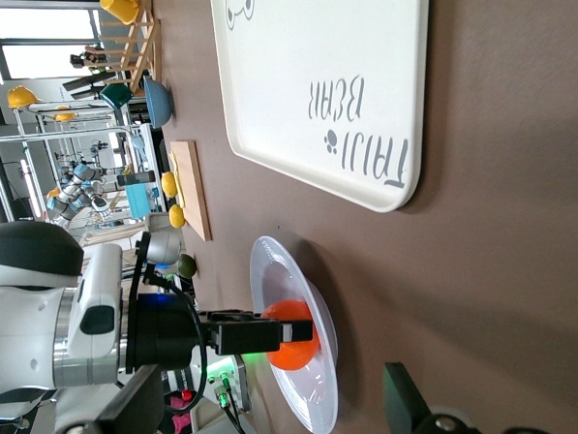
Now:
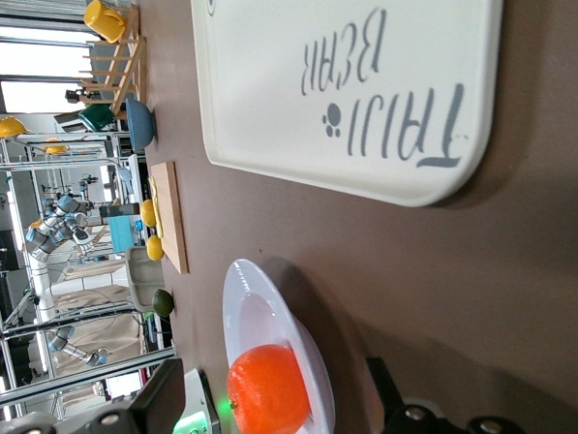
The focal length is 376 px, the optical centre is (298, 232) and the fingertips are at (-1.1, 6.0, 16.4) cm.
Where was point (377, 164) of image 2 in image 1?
[360, 178]
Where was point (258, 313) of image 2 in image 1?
[279, 276]
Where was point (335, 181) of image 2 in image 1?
[332, 186]
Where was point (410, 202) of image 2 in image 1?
[379, 209]
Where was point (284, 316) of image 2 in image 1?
[299, 279]
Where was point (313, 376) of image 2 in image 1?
[320, 320]
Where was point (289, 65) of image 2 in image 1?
[299, 93]
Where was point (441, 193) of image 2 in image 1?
[396, 205]
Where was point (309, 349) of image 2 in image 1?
[318, 302]
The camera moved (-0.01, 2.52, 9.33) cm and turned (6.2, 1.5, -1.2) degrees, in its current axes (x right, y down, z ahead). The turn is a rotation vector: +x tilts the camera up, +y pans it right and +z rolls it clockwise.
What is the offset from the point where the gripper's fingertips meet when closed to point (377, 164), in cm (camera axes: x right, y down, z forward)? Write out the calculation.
Same point in image 1: (360, 178)
Lens distortion: small
Corrected for the turn = (360, 178) rotated by (-6.2, -1.5, 1.2) degrees = (350, 220)
Shift in y = 220 − 164 = 56 px
Pixels from centre = 220 − 232 = -12 px
Depth = (focal length × move down − pixels from centre × move ahead) / shift = (376 × 2.52 − (-12) × 9.33) / 56 = (947.52 − (-111.96)) / 56 = 1059.48 / 56 = 18.9 cm
Right of the camera = (x − centre x) × depth / focal length = (377 − 298) × 18.9 / 376 = 4.0 cm
Down from the camera = (y − centre y) × depth / focal length = (164 − 232) × 18.9 / 376 = -3.4 cm
From the fingertips = (right, down, depth) − fingertips = (4.0, -3.4, 18.9) − (-1.1, 6.0, 16.4) = (5.1, -9.4, 2.5) cm
Would closing now pinch that exact spot? no
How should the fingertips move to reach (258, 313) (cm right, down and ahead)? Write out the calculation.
Same point in image 1: (279, 276)
Lens distortion: small
Corrected for the turn = (279, 276) rotated by (-6.2, -1.5, 1.2) degrees = (267, 318)
Shift in x = 267 − 258 = 9 px, too small to triangulate
Depth by eye ≈ 34.4 cm
Right of the camera = (x − centre x) × depth / focal length = (258 − 298) × 34.4 / 376 = -3.7 cm
Down from the camera = (y − centre y) × depth / focal length = (313 − 232) × 34.4 / 376 = 7.4 cm
From the fingertips = (right, down, depth) − fingertips = (-3.7, 7.4, 34.4) − (-1.1, 6.0, 16.4) = (-2.6, 1.4, 18.0) cm
Would closing now pinch that exact spot? no
